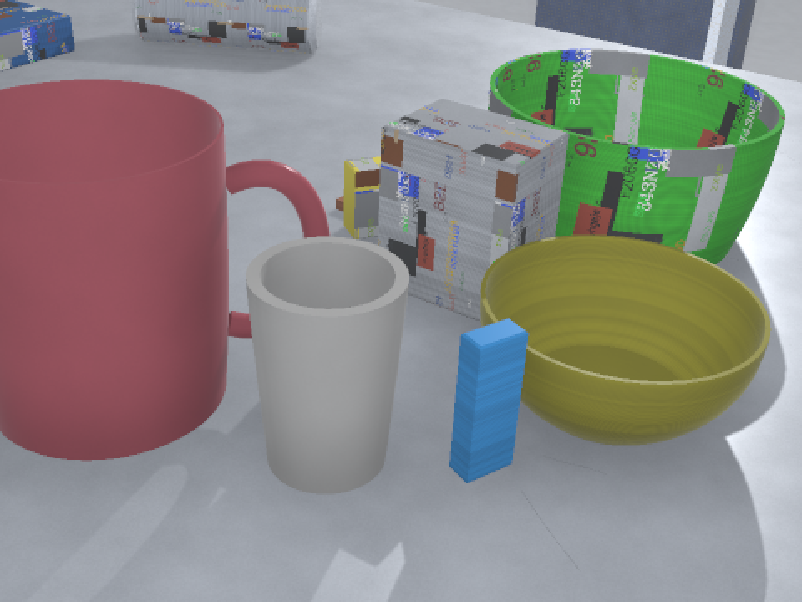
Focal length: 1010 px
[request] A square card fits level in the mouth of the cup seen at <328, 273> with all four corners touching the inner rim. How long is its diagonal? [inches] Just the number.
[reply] 1.7
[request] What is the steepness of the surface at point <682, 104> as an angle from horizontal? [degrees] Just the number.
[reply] 84
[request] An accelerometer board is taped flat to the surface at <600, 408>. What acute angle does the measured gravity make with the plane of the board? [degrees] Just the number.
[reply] 12
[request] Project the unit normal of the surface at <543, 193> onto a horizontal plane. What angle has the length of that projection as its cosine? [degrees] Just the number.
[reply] 0
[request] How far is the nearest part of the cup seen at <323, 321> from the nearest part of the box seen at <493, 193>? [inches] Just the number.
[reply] 3.4
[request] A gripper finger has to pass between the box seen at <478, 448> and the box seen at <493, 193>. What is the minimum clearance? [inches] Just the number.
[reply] 3.3
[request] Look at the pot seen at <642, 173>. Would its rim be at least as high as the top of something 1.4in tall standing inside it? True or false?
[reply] True.
